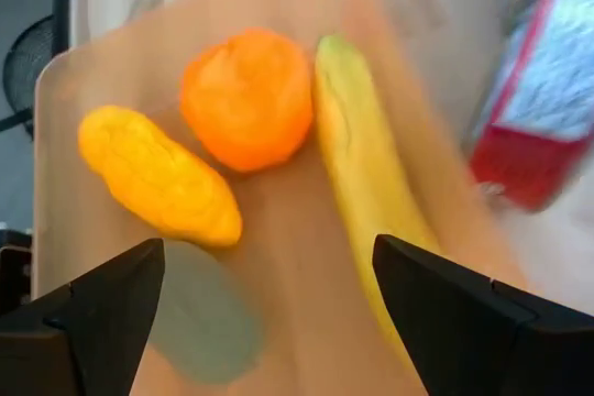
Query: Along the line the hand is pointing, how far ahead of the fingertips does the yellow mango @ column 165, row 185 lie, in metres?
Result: about 0.075 meters
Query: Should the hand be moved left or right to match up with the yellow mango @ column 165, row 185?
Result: left
